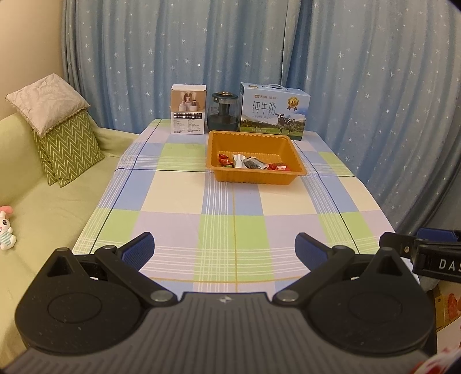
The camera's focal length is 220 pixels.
Give me the width of the small white box seen at column 188, row 97, please.
(A) 28.6 cm
(B) 13.4 cm
(B) 13.4 cm
Length of the straight line joining the zigzag cushion seen at column 72, row 150 and the small white box seen at column 188, row 97?
(A) 81.6 cm
(B) 141.6 cm
(A) 81.6 cm
Could you figure out which of the zigzag cushion seen at column 72, row 150 and the small white box seen at column 188, row 97 is farther away?
(A) the small white box
(B) the zigzag cushion
(B) the zigzag cushion
